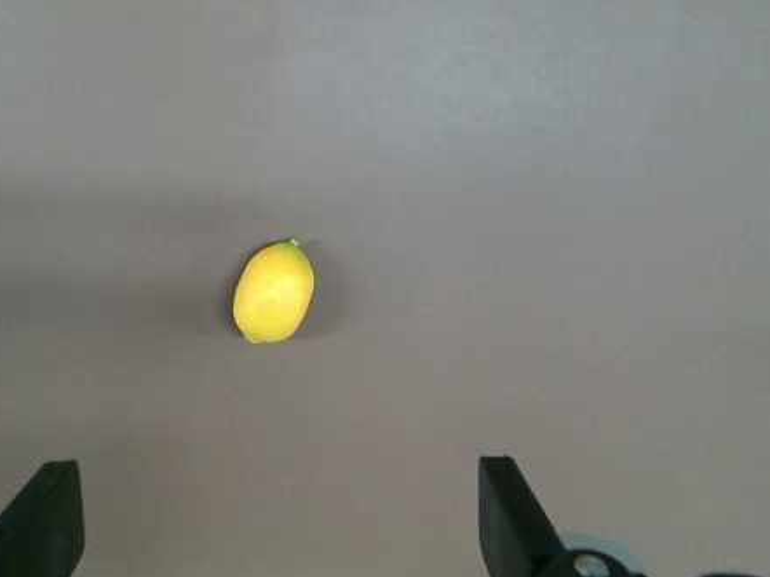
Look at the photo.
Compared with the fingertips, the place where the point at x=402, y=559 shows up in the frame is lower.
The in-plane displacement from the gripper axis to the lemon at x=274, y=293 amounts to 3 cm to the left and 4 cm down.
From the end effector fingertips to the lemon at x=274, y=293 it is 39 cm.
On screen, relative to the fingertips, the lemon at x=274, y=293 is higher.
